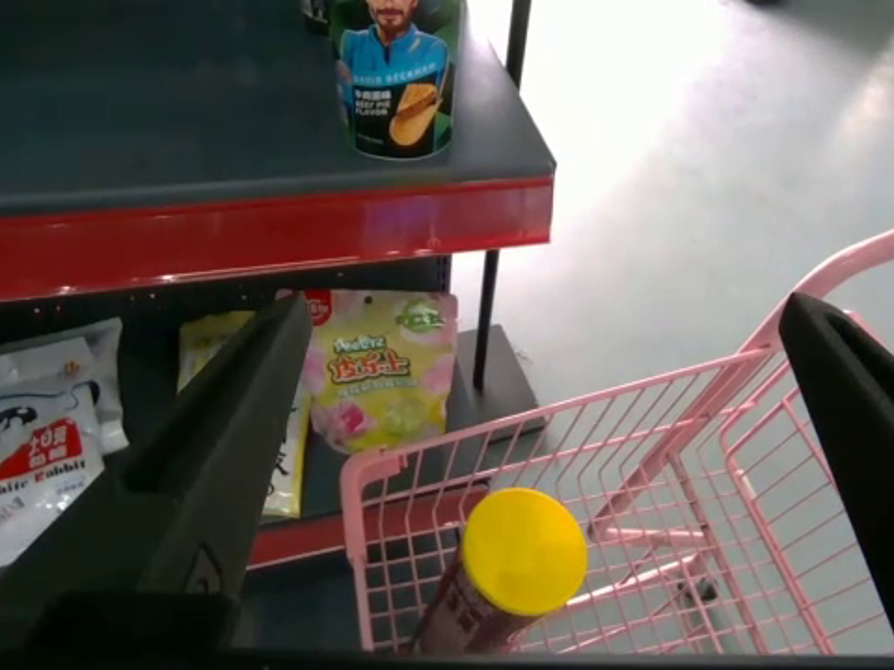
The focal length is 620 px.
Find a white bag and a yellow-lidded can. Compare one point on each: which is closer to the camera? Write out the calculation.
White bag: at (15, 397), depth ≈ 62.8 cm
Yellow-lidded can: at (511, 577), depth ≈ 31.7 cm
Comparison: 31.7 < 62.8
Closer: yellow-lidded can
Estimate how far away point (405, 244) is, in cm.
33.6
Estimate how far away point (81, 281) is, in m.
0.306
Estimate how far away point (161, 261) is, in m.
0.309
